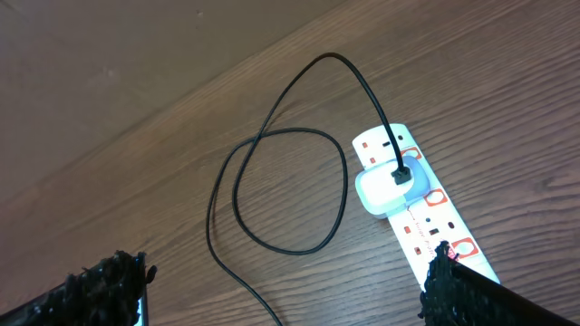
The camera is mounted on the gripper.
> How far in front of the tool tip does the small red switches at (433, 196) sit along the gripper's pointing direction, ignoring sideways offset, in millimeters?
About 190 millimeters along the axis.
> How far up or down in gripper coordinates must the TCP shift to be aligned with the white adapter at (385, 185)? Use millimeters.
The gripper's vertical error to the white adapter at (385, 185), expressed in its own frame, is 72 millimeters down.
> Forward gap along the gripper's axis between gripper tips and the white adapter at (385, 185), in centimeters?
Approximately 18.6 centimeters.
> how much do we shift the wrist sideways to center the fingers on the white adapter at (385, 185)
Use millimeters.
My estimate is 97 millimeters to the right.
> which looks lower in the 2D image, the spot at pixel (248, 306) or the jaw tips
In the 2D image, the spot at pixel (248, 306) appears lower than the jaw tips.
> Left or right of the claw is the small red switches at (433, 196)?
Looks like right.
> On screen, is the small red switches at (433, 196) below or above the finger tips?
In the picture, the small red switches at (433, 196) is above the finger tips.
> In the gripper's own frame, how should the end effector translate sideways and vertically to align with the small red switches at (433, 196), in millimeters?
Move 150 millimeters to the right and 88 millimeters down.
